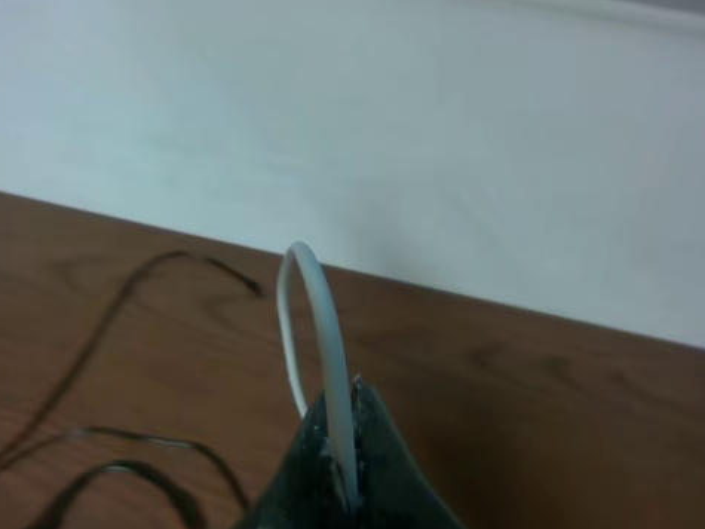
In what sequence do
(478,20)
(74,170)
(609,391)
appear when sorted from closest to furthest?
(478,20) → (609,391) → (74,170)

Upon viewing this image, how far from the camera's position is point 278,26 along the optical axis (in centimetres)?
45.1

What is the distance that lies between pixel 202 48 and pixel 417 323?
1.292 feet

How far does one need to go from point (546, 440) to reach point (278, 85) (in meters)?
0.470

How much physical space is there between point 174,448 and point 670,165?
1.852 ft

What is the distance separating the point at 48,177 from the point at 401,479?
72.3 cm

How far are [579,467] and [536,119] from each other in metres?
0.359

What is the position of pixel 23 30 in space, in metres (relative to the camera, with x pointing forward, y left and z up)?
(0.495, 0.352, 0.250)

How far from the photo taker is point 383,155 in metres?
0.526

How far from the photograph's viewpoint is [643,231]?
543mm

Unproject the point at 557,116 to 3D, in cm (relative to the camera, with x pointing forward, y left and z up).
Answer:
(47.1, -19.8, 14.3)

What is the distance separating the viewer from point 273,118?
0.516 meters

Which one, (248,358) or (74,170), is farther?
(74,170)

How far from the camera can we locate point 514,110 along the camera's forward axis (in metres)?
0.473

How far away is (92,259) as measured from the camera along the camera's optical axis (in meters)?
0.603

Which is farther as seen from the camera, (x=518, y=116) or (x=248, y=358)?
(x=248, y=358)

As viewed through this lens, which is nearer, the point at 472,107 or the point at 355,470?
the point at 355,470

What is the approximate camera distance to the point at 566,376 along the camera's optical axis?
22.95 inches

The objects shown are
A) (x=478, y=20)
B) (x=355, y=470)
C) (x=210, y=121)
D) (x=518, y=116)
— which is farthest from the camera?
(x=210, y=121)

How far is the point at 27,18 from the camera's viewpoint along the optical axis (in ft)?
1.590

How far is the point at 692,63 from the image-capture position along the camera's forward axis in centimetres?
42.7

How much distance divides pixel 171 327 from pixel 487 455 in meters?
0.375

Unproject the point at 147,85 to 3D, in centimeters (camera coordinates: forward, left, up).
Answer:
(51.3, 22.3, 19.5)
